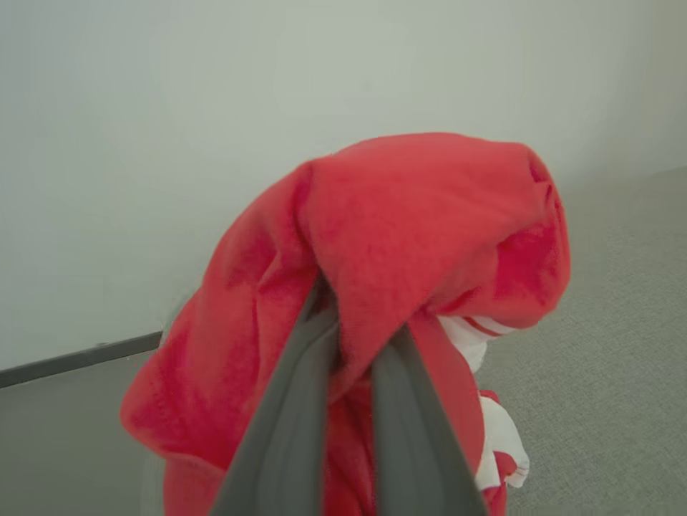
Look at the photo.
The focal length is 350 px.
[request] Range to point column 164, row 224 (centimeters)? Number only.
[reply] 64.8
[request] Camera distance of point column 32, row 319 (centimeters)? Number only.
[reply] 67.8
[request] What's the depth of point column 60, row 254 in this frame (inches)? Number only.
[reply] 24.5
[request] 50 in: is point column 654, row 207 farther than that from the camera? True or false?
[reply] False
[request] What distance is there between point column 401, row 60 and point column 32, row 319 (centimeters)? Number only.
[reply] 86.9
